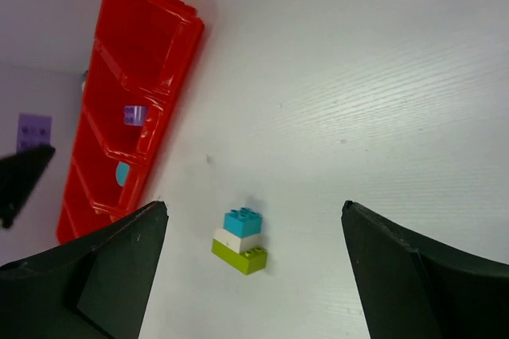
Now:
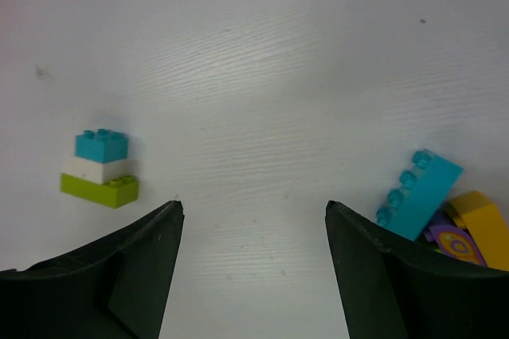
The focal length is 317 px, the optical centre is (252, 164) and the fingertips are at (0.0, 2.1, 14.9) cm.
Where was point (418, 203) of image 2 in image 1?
out of view
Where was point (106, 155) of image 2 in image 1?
[243, 232]
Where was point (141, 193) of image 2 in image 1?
[268, 262]
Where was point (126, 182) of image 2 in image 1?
[257, 254]
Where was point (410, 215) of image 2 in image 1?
out of view
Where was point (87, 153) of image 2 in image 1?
[231, 227]
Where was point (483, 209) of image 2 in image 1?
out of view
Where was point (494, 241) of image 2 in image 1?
out of view
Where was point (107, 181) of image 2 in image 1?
[243, 251]
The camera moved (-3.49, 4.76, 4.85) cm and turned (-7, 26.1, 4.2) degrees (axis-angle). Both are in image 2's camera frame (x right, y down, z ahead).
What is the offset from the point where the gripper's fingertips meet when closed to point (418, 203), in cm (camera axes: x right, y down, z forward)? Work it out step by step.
Match in image 1: out of view, so can't triangulate
Depth ≈ 19.8 cm
Right of the camera = (x - centre x) * depth / focal length = (418 - 252) * 19.8 / 317 = 10.4 cm
Down from the camera = (y - centre y) * depth / focal length = (203 - 164) * 19.8 / 317 = 2.4 cm
From the fingertips = (right, down, depth) - fingertips = (10.4, 2.4, 19.8) - (0.0, 2.1, 14.9) = (10.4, 0.3, 4.9) cm
Would the fingertips close on that exact spot? no
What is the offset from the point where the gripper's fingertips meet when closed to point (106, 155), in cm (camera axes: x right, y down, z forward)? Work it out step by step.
Match in image 1: (243, 232)
Lens distortion: small
Corrected for the turn = (243, 232) rotated by (7, -26.1, -4.2) degrees = (92, 204)
Shift in y = 204 - 155 = 49 px
Pixels from centre = 204 - 164 = 40 px
Depth = (focal length * move down - pixels from centre * move ahead) / shift = (317 * 4.76 - 40 * 4.85) / 49 = (1508.92 - 194) / 49 = 1314.92 / 49 = 26.8 cm
Right of the camera = (x - centre x) * depth / focal length = (106 - 252) * 26.8 / 317 = -12.3 cm
Down from the camera = (y - centre y) * depth / focal length = (155 - 164) * 26.8 / 317 = -0.8 cm
From the fingertips = (right, down, depth) - fingertips = (-12.3, -0.8, 26.8) - (0.0, 2.1, 14.9) = (-12.3, -2.9, 11.9) cm
Would the fingertips close on that exact spot? no
